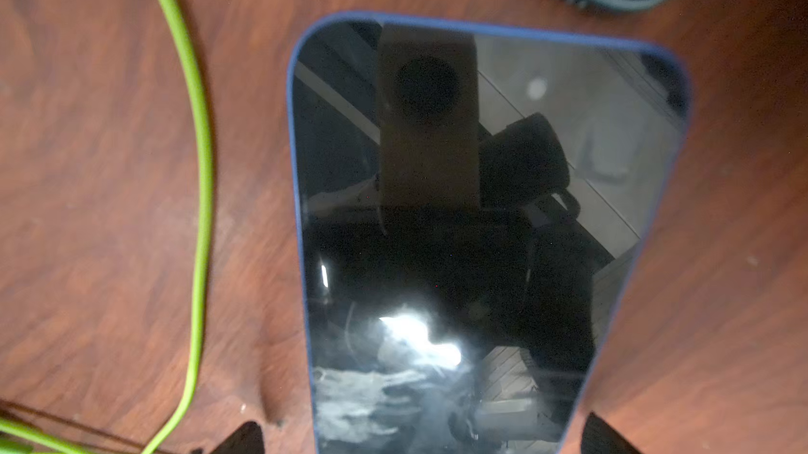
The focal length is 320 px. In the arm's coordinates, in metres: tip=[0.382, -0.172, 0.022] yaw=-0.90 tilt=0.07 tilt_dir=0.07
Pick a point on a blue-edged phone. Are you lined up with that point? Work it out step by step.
Blue-edged phone: at (470, 247)
Where the gripper would land: (424, 410)
Offset right in the picture ≈ 0.010 m
Offset up in the picture ≈ 0.052 m
Picture right, in the arm's axes = (cos(yaw), sin(yaw)) = (cos(-0.90), sin(-0.90)) = (0.622, -0.783)
Picture up, in the arm's axes = (-sin(yaw), cos(yaw)) = (0.783, 0.622)
Move = offset right · picture right + offset up · picture up = 0.010 · (0.622, -0.783) + 0.052 · (0.783, 0.622) = (0.047, 0.025) m
Goal = tip + move = (0.382, -0.172) + (0.047, 0.025) = (0.429, -0.147) m
Length of the move = √(0.047² + 0.025²) = 0.053 m
Lined up (within 0.02 m)? 0.053 ≥ 0.02, so no
